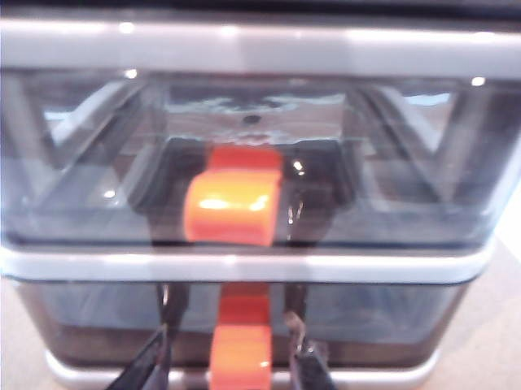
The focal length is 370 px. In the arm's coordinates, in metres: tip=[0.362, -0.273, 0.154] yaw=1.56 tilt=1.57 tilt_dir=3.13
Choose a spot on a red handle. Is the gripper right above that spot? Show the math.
Red handle: at (241, 358)
Spot straight below the gripper: (231, 343)
Gap right in the image ≈ 0.003 m
Gap up in the image ≈ -0.004 m
Image right, in the arm's axes = (cos(yaw), sin(yaw)) = (cos(1.56), sin(1.56)) = (0.011, 1.000)
Image up, in the arm's axes = (-sin(yaw), cos(yaw)) = (-1.000, 0.011)
Move = gap right × image right + gap up × image up = 0.003 × (0.011, 1.000) + (-0.004) × (-1.000, 0.011) = (0.004, 0.003) m
Target = tip + move = (0.362, -0.273) + (0.004, 0.003) = (0.366, -0.270) m
Distance to move = √(0.004² + 0.003²) = 0.005 m
Lined up (within 0.02 m)? 0.005 < 0.02, so yes
